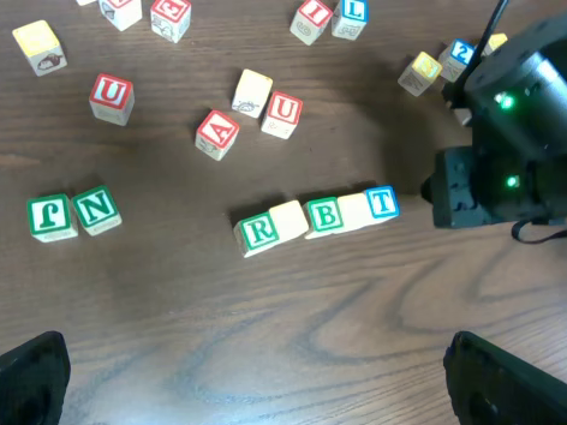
Q: So in this shot, is the pale block at 255,84 right or left of the green-lettered block at 100,217? Format: JSON
A: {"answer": "right"}
Q: I'm curious, is the pale block at 255,84 narrower than 1 centimetre? Format: JSON
A: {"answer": false}
Q: Does the green-lettered block at 100,217 need to move down or up in the image so that it reaches the pale block at 255,84? Format: JSON
A: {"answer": "up"}
Q: Do you think the green-lettered block at 100,217 is narrow enough for the gripper fingers if they open to 7 centimetres? Format: JSON
A: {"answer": true}
